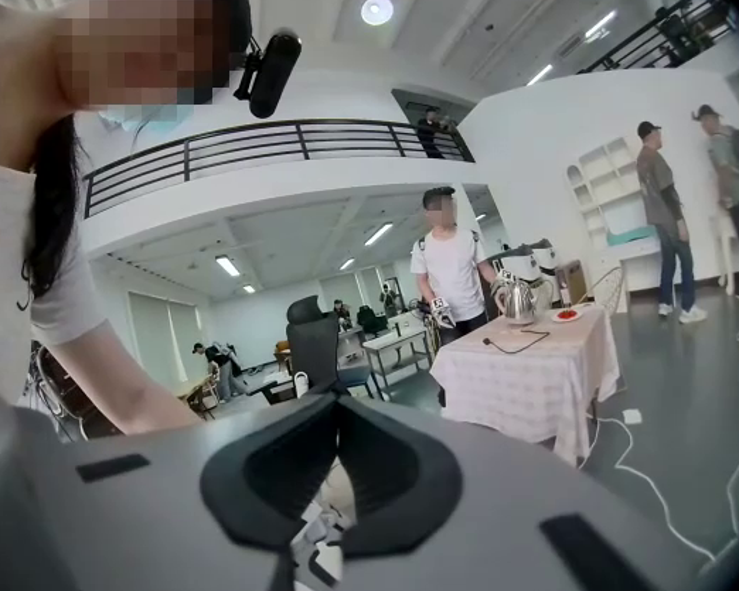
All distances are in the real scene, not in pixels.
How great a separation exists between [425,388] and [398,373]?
57.6 cm

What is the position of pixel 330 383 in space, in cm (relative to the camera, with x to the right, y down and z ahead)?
(-20.7, 49.1, 111.4)

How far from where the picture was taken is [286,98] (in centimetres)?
237.7

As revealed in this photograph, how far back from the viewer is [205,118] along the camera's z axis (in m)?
1.899

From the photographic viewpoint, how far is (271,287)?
204.14 inches

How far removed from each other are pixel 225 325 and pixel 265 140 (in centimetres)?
433.1

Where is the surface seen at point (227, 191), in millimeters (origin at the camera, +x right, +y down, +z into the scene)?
(-1494, -1128, 1841)

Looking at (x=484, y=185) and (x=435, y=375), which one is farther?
(x=484, y=185)

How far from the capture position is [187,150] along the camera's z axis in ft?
5.761

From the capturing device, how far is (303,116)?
2.462 metres

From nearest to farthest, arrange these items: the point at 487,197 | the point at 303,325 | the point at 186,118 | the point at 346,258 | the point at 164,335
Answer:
1. the point at 303,325
2. the point at 186,118
3. the point at 164,335
4. the point at 487,197
5. the point at 346,258

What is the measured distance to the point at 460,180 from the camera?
10.269 feet

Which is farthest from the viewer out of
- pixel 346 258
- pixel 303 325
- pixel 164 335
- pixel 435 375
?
pixel 346 258

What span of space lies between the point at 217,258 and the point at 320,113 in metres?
2.749

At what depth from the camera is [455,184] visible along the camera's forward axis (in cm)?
306.5

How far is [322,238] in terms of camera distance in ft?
13.567

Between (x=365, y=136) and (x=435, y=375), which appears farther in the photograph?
(x=365, y=136)

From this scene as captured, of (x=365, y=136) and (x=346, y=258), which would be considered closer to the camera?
(x=365, y=136)

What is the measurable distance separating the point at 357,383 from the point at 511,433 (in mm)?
1049

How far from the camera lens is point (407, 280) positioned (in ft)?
19.376

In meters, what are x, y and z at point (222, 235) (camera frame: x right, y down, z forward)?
(-2.115, -0.888, 2.612)

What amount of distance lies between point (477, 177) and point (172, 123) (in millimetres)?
4887

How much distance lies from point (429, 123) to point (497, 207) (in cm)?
199.6
